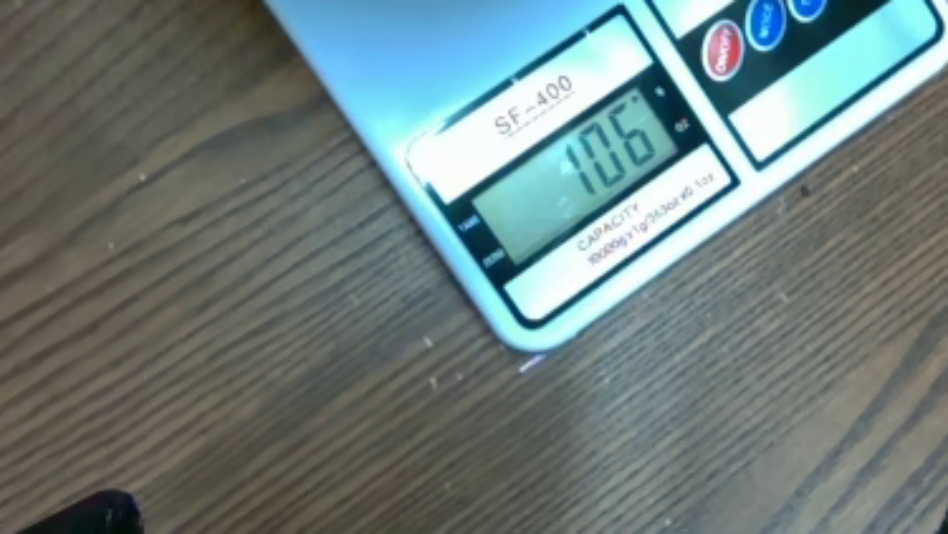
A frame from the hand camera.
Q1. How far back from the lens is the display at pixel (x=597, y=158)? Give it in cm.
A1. 20.9 cm

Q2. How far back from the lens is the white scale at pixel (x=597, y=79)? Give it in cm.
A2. 20.9 cm

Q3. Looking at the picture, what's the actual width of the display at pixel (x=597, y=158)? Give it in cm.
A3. 2.1 cm

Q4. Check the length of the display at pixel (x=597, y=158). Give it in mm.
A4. 51 mm

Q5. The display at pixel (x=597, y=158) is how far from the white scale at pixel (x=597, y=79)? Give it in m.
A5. 0.020 m

